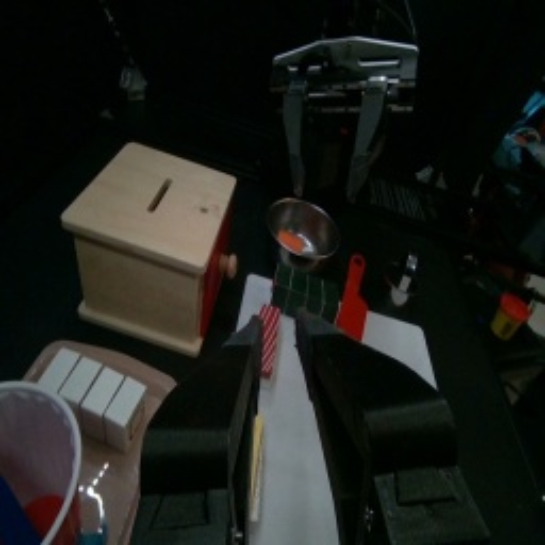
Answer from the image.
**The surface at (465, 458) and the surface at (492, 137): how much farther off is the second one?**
about 0.334 metres

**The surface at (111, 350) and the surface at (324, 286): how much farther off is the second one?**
about 0.074 metres

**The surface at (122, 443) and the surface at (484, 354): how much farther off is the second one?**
about 0.197 metres

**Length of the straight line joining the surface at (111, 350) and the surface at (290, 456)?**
about 0.216 metres

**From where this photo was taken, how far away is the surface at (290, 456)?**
about 0.343 metres

